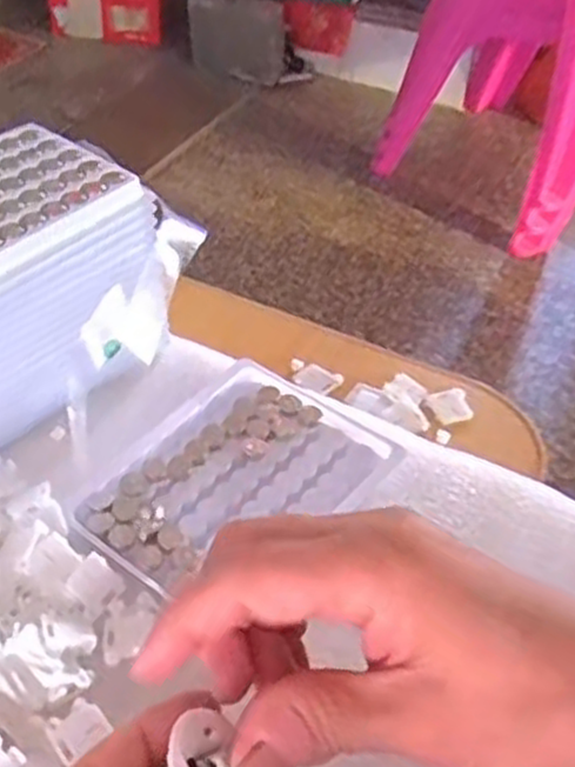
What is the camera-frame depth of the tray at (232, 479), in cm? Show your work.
Opposite edges: (124, 569), (331, 409)
Real size across the line of sight ≈ 11.6 cm
Size in pixels = sqrt((331 - 124)^2 + (569 - 409)^2) = 262 px
Focal length ≈ 830 px
Depth = focal length * real size / size in pixels = 830 * 11.6 / 262 = 36.7 cm
